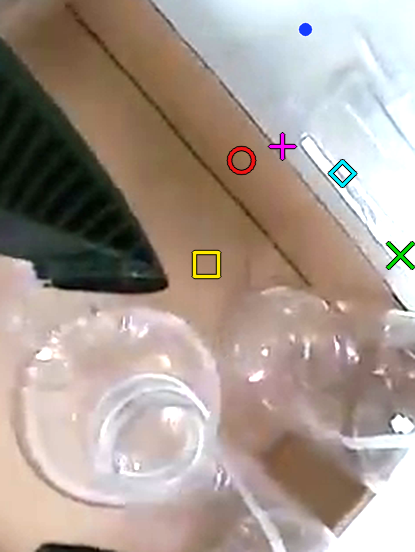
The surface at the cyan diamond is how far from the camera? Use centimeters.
27.1 cm.
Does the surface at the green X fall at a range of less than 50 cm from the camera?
Yes.
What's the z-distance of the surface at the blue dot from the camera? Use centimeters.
26.1 cm.
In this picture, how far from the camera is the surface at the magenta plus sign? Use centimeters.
26.3 cm.
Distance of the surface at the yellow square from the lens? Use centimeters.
25.7 cm.
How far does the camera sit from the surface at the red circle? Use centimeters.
22.9 cm.
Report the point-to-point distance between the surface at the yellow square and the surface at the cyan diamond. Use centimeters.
5.7 cm.
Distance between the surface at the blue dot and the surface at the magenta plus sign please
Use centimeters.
3.8 cm.
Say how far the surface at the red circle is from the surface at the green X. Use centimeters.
8.3 cm.
